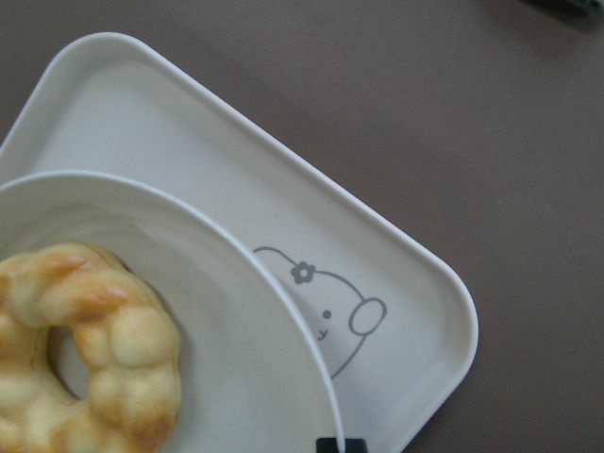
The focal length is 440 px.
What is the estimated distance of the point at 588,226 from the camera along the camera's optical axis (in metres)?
0.173

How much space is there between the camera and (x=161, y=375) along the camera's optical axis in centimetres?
17.4

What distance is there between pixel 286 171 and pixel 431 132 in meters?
0.063

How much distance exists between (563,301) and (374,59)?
0.412 feet

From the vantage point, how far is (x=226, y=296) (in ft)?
0.596

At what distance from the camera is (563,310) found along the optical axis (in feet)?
0.577

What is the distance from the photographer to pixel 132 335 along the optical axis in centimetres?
16.9

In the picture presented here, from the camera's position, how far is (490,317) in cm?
18.1

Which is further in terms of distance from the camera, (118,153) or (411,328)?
(118,153)

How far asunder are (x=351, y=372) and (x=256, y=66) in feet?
0.462

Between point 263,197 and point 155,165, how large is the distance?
0.054 m

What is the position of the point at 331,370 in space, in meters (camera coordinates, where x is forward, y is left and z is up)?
(0.193, -0.013, -0.064)

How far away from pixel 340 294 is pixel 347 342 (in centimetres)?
2.1

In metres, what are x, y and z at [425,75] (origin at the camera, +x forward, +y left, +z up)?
(0.180, -0.050, 0.062)

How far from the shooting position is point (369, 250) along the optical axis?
0.186m

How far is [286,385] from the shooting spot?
0.175 metres

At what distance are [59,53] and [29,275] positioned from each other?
0.101 m

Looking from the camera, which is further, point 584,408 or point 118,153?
point 118,153

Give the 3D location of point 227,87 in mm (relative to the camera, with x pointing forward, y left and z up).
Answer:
(196, 34, 62)

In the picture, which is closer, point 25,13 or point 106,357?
point 106,357

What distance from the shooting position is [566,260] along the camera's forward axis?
175 mm
